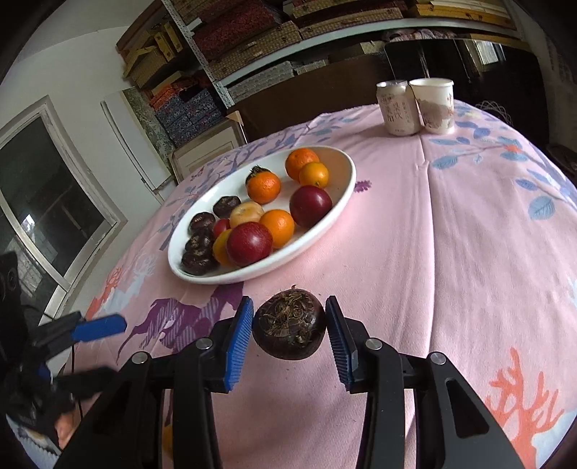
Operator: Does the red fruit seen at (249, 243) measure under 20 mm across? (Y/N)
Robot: N
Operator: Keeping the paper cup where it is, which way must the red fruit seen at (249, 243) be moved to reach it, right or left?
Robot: right
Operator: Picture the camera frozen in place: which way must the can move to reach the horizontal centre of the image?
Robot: left
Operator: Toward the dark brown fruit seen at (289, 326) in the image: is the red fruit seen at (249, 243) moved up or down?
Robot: down
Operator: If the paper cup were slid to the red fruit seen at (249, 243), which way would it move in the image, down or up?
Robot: down
